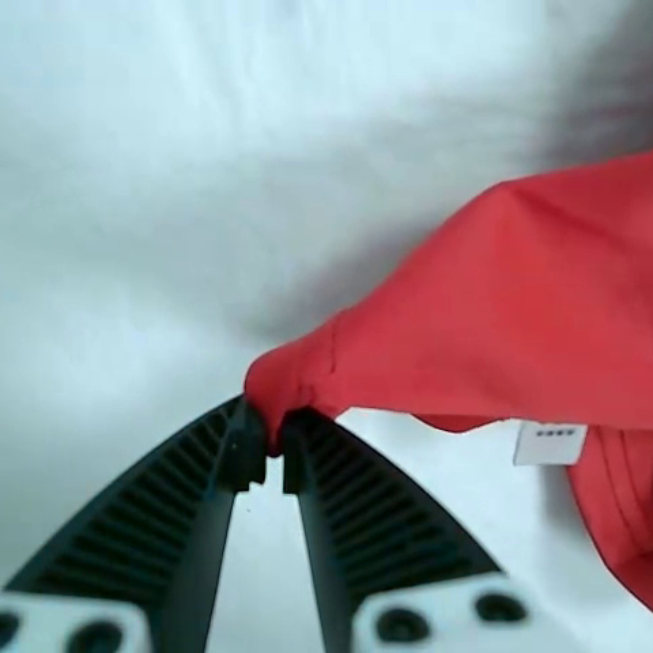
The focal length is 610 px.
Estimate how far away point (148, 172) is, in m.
0.16
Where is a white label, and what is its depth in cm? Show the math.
Pixel: (543, 442)
Edges: (517, 442), (583, 447)
Apparent span = √((583 - 517)² + (447 - 442)²) = 66 px
Actual span ≈ 2.0 cm
Depth = focal length · actual span / apparent span = 610 · 2.0 / 66 = 18.5 cm
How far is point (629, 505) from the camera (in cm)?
18.9
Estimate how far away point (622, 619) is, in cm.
20.7
